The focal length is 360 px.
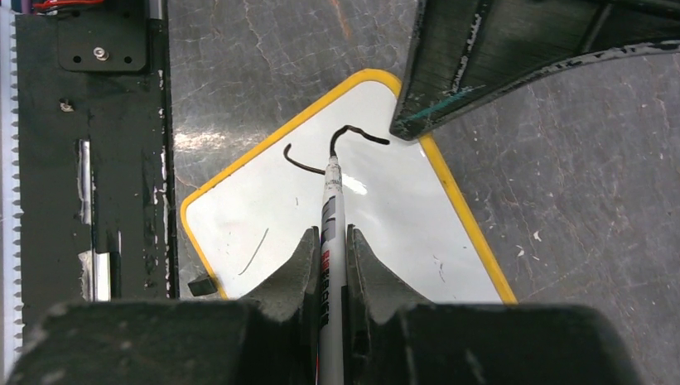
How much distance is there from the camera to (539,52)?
13.1 cm

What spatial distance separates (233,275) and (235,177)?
0.085m

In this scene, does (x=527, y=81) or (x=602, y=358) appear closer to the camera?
(x=602, y=358)

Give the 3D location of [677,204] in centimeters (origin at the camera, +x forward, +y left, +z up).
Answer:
(39.4, -37.5, -1.3)

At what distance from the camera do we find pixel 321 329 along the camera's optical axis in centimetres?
10.3

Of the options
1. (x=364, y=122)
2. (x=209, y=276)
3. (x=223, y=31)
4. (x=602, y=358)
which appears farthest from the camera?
(x=223, y=31)

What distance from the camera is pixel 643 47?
0.367ft

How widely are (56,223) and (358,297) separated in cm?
32.4

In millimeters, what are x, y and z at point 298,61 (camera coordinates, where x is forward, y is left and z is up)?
(341, 39, 124)

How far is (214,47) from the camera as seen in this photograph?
330 millimetres

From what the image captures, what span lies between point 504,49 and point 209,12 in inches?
11.44

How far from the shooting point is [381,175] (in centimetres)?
20.1

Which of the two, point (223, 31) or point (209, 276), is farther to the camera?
point (223, 31)

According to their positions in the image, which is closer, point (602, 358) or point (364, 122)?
point (602, 358)

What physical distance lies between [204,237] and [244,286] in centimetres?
5.0

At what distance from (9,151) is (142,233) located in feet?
0.413

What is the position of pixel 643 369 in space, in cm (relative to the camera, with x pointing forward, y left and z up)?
(37.5, -32.1, -18.7)

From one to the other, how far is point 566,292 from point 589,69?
241 millimetres

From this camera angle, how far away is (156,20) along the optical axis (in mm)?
323

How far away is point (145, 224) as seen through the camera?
311 mm

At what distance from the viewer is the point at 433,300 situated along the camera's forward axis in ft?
0.702

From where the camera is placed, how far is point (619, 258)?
0.379 metres

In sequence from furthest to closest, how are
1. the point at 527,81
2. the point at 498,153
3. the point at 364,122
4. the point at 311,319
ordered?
the point at 498,153, the point at 364,122, the point at 527,81, the point at 311,319
